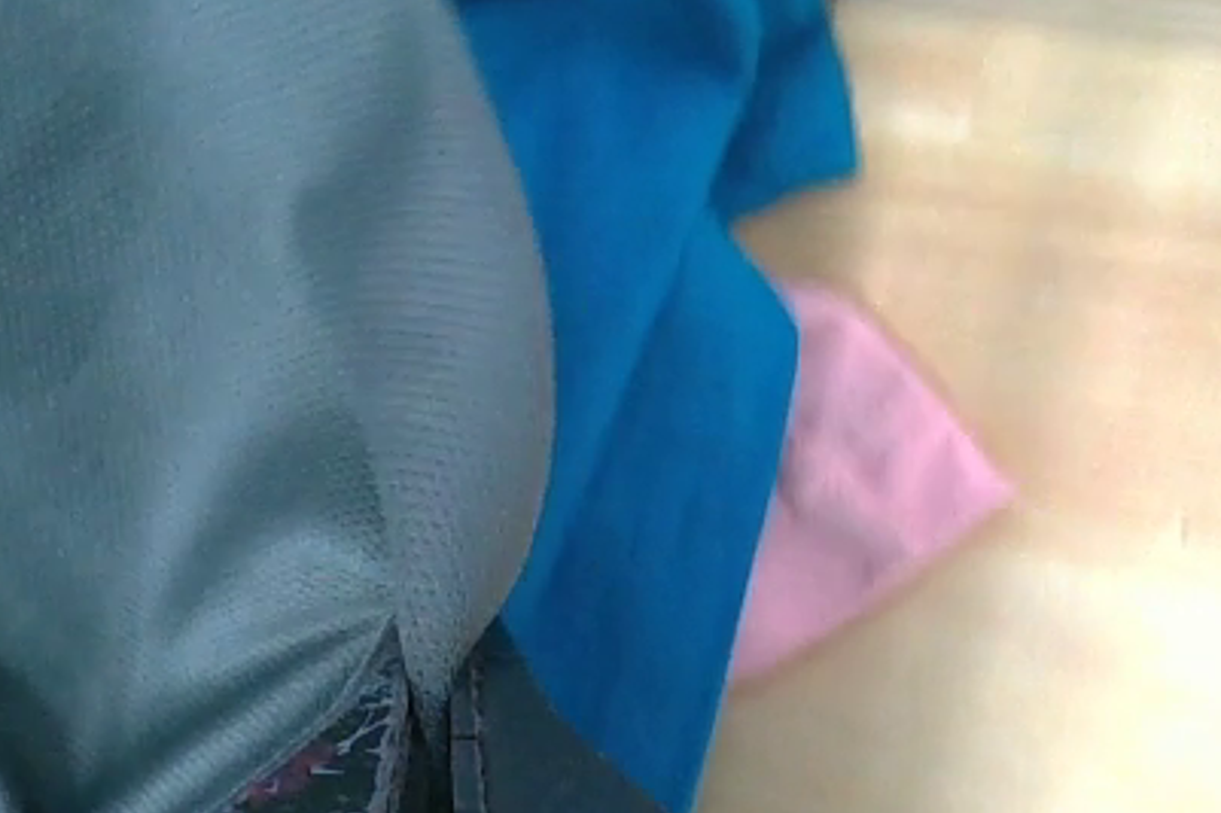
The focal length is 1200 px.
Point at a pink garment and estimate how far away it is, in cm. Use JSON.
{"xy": [887, 482], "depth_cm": 18.2}
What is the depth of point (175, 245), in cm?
16.1
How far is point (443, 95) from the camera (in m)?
0.155
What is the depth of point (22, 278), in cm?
16.5
